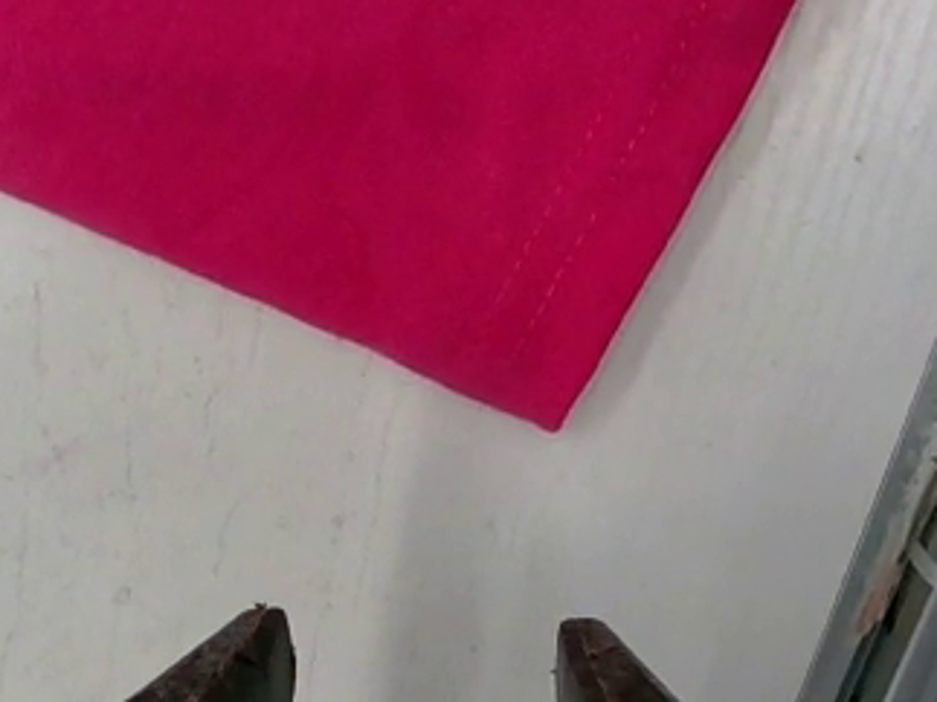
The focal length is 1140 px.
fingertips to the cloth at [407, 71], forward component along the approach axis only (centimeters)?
9 cm
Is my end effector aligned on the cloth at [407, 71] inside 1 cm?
nope
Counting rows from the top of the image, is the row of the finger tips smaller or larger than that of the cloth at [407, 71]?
larger
